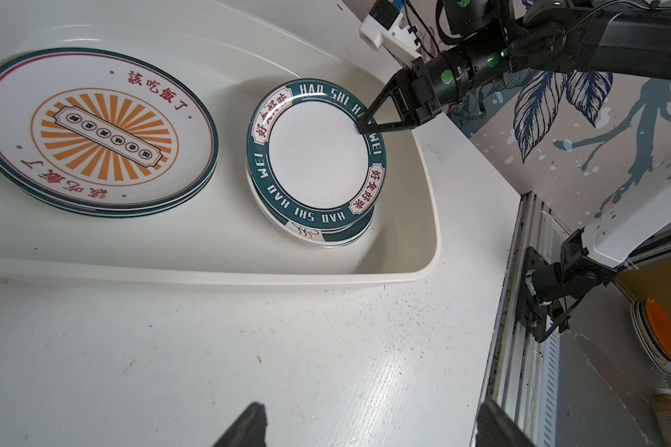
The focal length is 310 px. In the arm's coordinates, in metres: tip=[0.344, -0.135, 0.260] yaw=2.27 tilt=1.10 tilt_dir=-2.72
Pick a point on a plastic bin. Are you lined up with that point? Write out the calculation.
Plastic bin: at (230, 231)
Spot straight below the gripper: (237, 436)
Error right in the image ≈ -0.049 m
Error up in the image ≈ 0.186 m
Image right, in the arm's axes = (cos(yaw), sin(yaw)) = (cos(2.27), sin(2.27)) = (-0.644, 0.765)
Image up, in the arm's axes = (-sin(yaw), cos(yaw)) = (-0.765, -0.644)
Move = error right * image right + error up * image up = -0.049 * (-0.644, 0.765) + 0.186 * (-0.765, -0.644) = (-0.111, -0.157) m
New position = tip + move = (0.344, -0.135) + (-0.111, -0.157) = (0.233, -0.292) m
Distance to move = sqrt((-0.111)^2 + (-0.157)^2) = 0.192 m
Lined up (within 0.02 m)? 0.192 >= 0.02, so no
